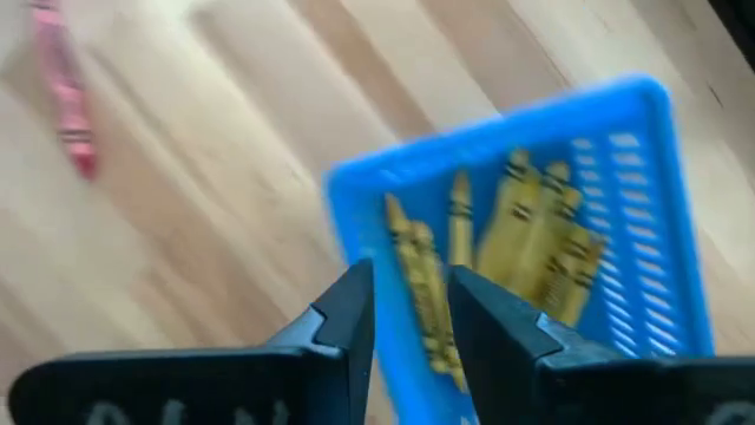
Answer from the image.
Input: Robot, how far are your fingertips from the pink-red crayon near [51, 34]? Use a full sentence.
Output: The separation between the fingertips and the pink-red crayon near [51, 34] measures 8.3 in.
Input: Compute the distance along the gripper's forward axis from the finger tips to the yellow crayon near [399, 224]. Use a full sentence.
Output: Moving straight along its axis, the tool tip reaches the level of the yellow crayon near [399, 224] after 2.6 in.
Input: Is the gripper pointing at the yellow crayon near [399, 224] tightly enough, meaning within 1 in? Answer yes or no.
Output: yes
